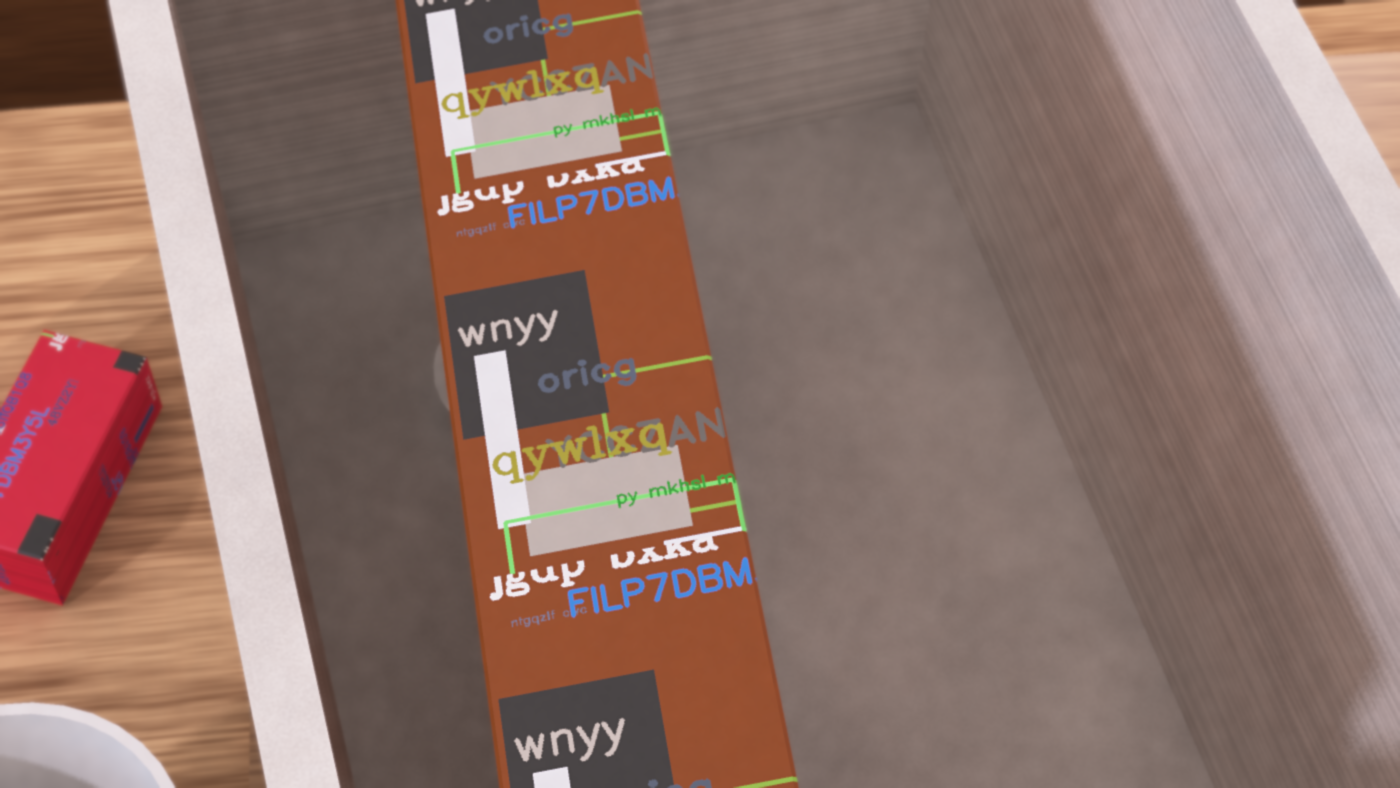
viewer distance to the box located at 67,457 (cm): 67.6
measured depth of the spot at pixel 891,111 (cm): 78.9
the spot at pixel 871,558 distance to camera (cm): 69.4
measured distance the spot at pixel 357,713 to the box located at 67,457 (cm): 11.4
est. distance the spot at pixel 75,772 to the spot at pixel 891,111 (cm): 35.5
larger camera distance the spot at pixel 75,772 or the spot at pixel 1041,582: spot at pixel 1041,582
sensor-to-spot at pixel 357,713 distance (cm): 66.3
